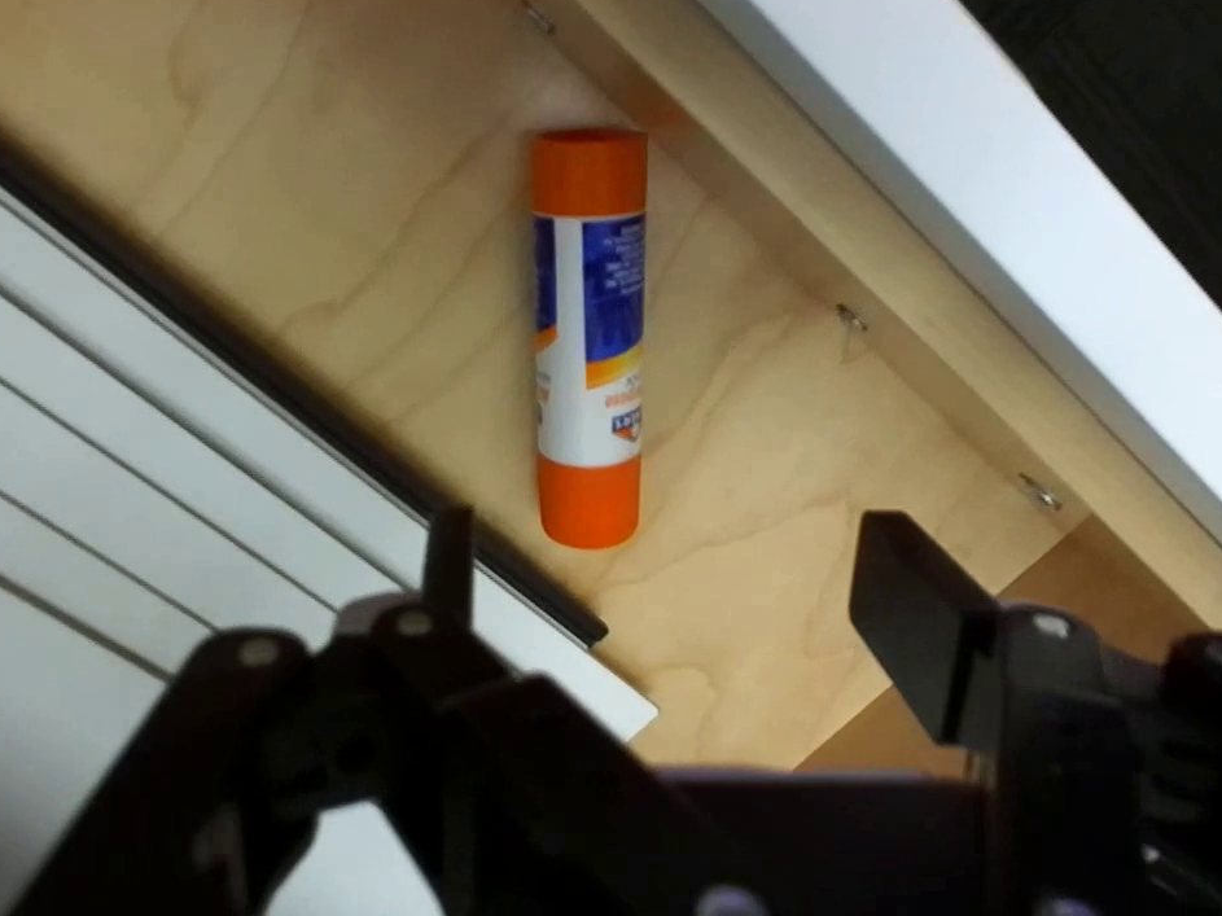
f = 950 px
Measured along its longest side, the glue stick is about 0.106 m.
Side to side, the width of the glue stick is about 0.026 m.
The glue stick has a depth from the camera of 0.227 m.
